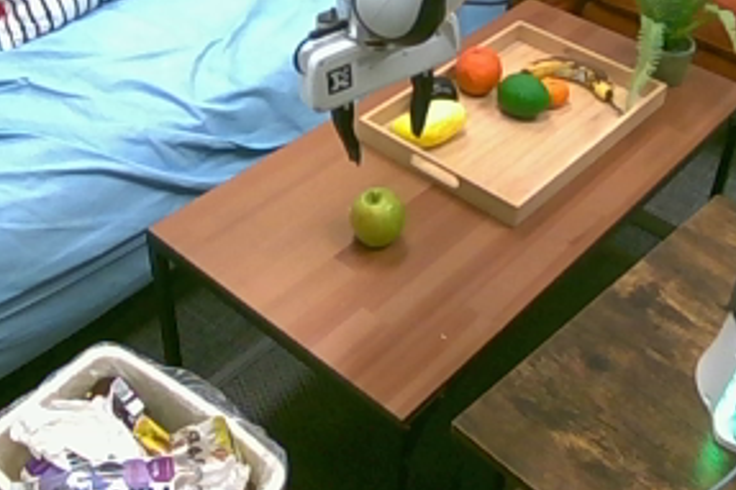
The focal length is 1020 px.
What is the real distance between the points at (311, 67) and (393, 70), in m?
0.109
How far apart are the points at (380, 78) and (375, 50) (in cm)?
3.7
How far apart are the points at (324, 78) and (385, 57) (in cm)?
8.0
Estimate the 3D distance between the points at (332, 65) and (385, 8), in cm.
17.8
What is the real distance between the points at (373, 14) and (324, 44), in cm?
16.1
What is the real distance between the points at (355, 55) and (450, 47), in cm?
13.1
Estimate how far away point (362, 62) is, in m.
1.137
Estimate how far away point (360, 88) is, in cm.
114.9
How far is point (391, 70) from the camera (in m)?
1.160
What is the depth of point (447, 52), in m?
1.193
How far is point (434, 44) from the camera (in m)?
1.177
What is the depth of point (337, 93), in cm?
113.5
